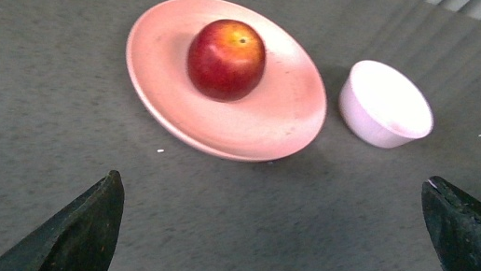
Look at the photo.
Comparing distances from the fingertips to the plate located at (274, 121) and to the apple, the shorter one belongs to the apple.
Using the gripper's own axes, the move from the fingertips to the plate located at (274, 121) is 3.3 cm right, 14.2 cm down and 26.1 cm forward.
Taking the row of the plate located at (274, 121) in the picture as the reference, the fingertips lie below it.
